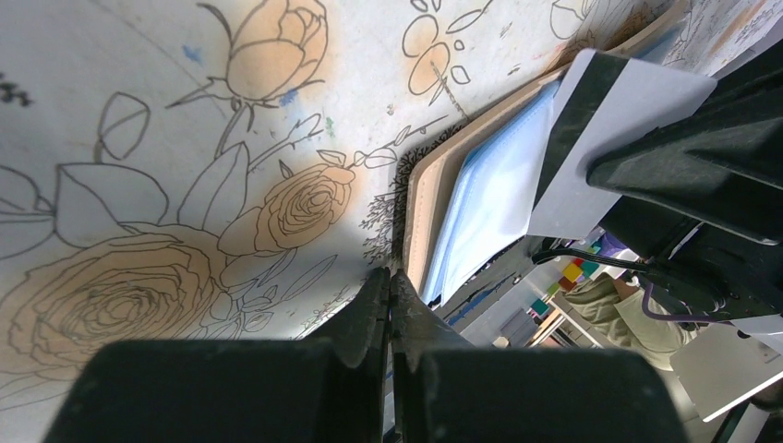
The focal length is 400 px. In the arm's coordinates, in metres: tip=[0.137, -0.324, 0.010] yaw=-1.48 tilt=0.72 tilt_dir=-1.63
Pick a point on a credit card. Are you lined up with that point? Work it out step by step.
Credit card: at (637, 130)
Going straight down, the gripper lands at: (383, 270)
Gap right in the image ≈ 0.104 m
Gap up in the image ≈ 0.030 m
Image right, in the arm's axes = (cos(yaw), sin(yaw)) = (cos(-1.48), sin(-1.48)) = (0.091, -0.996)
Image up, in the arm's axes = (-sin(yaw), cos(yaw)) = (0.996, 0.091)
Move = gap right × image right + gap up × image up = 0.104 × (0.091, -0.996) + 0.030 × (0.996, 0.091) = (0.039, -0.101) m
Target = tip + move = (0.137, -0.324) + (0.039, -0.101) = (0.176, -0.425) m
Length of the move = √(0.039² + (-0.101)²) = 0.108 m
Lined up (within 0.02 m)? 0.108 ≥ 0.02, so no
